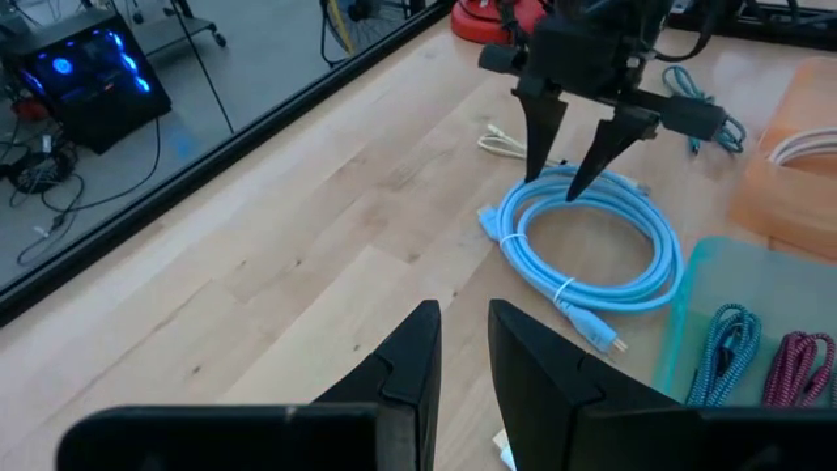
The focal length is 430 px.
Tool tip moves 9 centimetres along its heading. Still short of the teal bin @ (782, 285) afterwards? Yes.
Must the end effector translate rightward to align with the teal bin? Yes.
